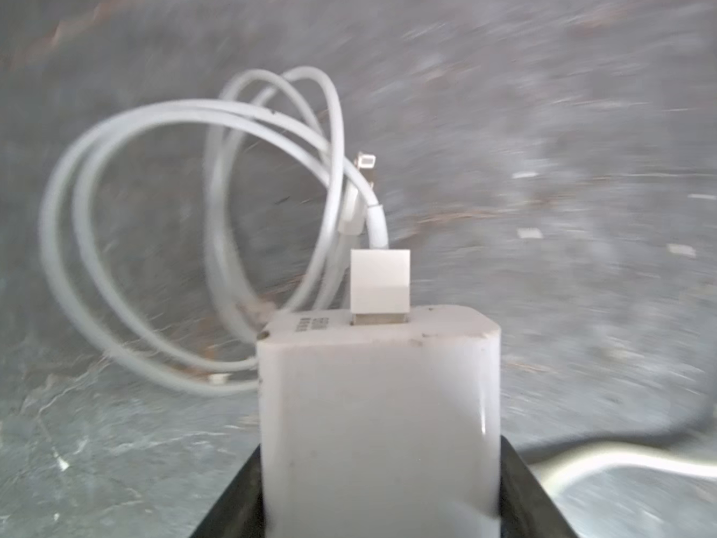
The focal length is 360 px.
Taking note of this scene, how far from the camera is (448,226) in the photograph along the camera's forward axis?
0.489 ft

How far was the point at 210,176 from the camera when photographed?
14.8cm

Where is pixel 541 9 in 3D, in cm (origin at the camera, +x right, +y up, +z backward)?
(8.4, 11.2, -15.6)

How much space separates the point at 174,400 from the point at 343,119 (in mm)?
121

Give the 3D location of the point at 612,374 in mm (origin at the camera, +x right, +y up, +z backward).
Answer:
(109, -42, -147)

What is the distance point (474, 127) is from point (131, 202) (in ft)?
0.46

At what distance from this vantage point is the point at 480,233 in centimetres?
14.9

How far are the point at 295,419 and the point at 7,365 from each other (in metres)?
0.13

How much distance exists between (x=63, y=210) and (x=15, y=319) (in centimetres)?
3.9

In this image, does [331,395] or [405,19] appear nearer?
[331,395]

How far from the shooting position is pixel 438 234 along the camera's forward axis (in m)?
0.15

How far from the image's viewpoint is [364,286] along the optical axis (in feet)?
0.26

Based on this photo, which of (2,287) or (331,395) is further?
(2,287)

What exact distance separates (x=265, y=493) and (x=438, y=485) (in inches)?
1.32

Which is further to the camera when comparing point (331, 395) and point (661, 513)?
point (661, 513)

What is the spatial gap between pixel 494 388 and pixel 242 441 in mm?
106

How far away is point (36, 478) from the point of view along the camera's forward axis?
139mm

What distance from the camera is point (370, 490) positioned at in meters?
0.07

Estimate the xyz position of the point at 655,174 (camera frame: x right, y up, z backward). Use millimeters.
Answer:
(136, 40, -153)

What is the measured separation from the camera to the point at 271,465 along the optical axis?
71mm

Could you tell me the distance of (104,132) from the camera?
0.483 feet
